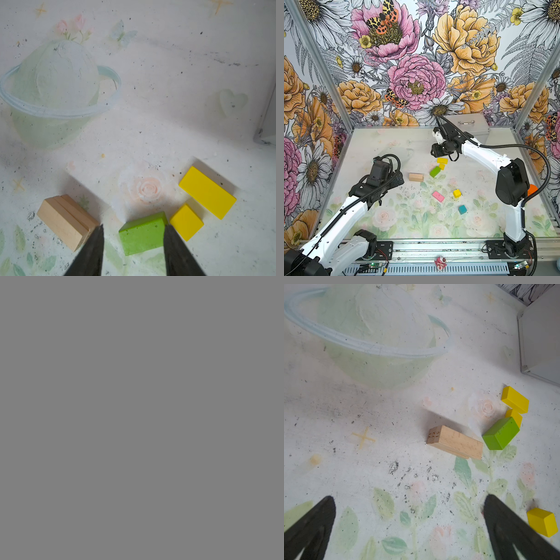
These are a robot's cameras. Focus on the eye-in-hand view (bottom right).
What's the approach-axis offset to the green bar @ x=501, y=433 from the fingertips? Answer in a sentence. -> The fingertips would draw level with the green bar @ x=501, y=433 after a forward move of 0.170 metres.
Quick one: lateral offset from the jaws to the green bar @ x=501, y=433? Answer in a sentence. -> To be in line with the green bar @ x=501, y=433, the fingertips should slide 0.164 metres right.
